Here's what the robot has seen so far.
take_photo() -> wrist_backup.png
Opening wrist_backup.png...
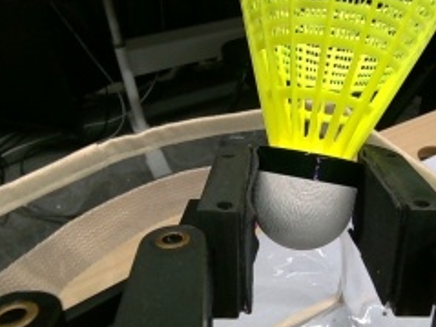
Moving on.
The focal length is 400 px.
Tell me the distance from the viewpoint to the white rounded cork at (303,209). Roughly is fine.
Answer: 10cm
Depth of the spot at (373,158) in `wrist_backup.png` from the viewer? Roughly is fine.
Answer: 10cm
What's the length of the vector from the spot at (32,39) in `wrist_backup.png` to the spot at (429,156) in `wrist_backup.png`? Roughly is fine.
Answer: 126cm
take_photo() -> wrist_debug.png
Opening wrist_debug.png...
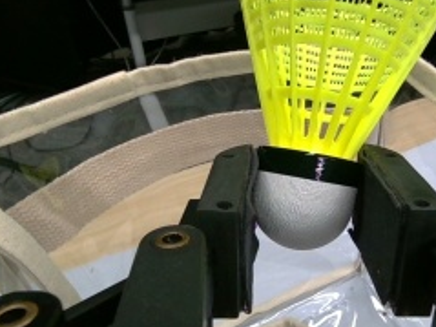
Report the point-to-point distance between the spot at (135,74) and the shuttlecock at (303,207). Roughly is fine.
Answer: 11cm
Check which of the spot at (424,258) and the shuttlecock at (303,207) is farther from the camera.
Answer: the shuttlecock at (303,207)
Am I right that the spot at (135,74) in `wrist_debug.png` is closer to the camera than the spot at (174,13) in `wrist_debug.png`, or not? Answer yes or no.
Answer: yes
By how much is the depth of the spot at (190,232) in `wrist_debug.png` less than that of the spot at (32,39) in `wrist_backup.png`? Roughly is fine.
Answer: 126cm
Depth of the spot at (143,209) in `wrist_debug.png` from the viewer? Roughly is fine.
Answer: 39cm
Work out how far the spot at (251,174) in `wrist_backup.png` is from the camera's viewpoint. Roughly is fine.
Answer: 9cm
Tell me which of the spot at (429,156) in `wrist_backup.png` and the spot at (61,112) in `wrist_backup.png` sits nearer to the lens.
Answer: the spot at (429,156) in `wrist_backup.png`
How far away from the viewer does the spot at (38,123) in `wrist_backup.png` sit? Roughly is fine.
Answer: 160cm
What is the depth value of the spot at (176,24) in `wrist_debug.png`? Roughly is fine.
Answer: 158cm
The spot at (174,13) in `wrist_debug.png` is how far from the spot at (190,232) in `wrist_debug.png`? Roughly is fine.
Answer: 159cm
